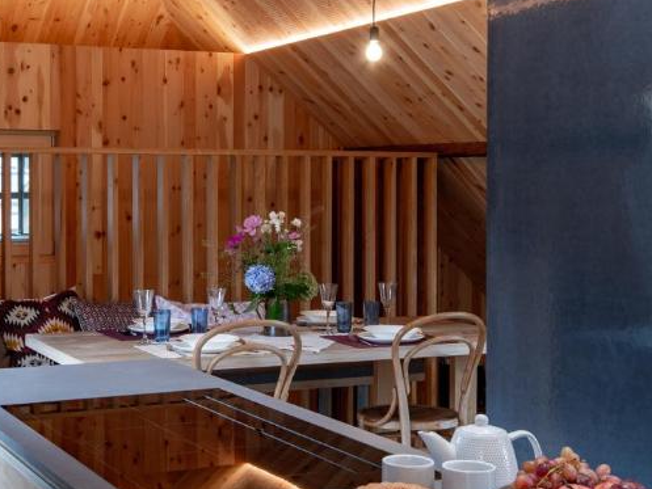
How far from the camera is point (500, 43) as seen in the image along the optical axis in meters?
2.63

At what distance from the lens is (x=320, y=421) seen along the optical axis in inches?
96.5

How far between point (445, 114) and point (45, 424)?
4.28 m

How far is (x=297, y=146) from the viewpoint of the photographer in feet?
24.6

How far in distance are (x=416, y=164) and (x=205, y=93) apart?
1.47 metres

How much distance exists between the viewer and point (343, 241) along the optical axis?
23.2 ft

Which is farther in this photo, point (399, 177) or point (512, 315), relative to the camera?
point (399, 177)

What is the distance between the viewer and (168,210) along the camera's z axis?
709 centimetres

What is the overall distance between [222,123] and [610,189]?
5.11m

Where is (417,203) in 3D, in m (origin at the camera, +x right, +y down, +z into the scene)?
(0.56, -0.25, 7.39)

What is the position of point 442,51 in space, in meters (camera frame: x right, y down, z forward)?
(0.55, -0.92, 5.66)

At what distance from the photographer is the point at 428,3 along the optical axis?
5421mm

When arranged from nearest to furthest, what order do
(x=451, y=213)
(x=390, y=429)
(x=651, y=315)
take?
(x=651, y=315), (x=390, y=429), (x=451, y=213)

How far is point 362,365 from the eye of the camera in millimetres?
4820

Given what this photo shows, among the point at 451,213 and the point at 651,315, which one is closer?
the point at 651,315

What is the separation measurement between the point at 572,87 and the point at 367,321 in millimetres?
2746

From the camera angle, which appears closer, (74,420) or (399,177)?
(74,420)

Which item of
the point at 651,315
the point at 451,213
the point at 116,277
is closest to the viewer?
the point at 651,315

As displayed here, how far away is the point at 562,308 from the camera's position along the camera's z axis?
2.52m

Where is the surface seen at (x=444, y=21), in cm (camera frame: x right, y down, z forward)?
(53, -101, 541)

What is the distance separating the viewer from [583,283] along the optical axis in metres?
2.46

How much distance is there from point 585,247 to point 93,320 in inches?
146

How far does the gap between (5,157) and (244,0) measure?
1.81m
